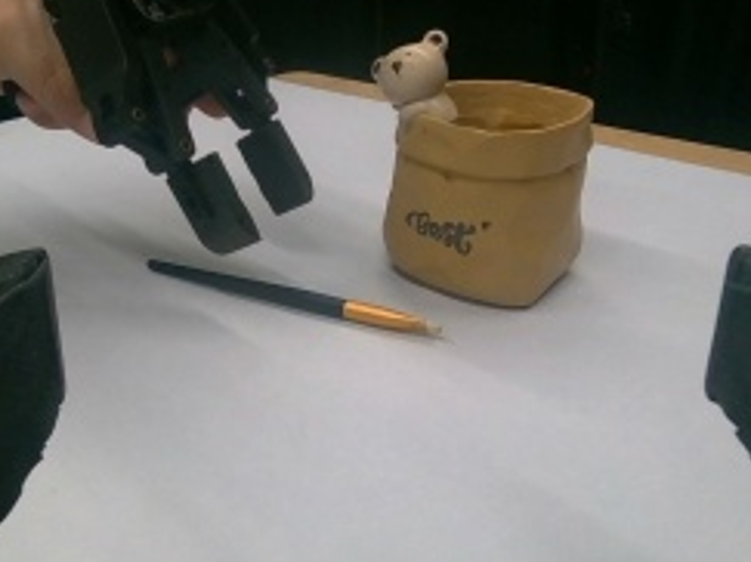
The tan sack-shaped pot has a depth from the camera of 25.8 cm.
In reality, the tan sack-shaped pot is 7.5 cm wide.
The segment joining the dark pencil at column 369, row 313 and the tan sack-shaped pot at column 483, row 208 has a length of 6.1 cm.
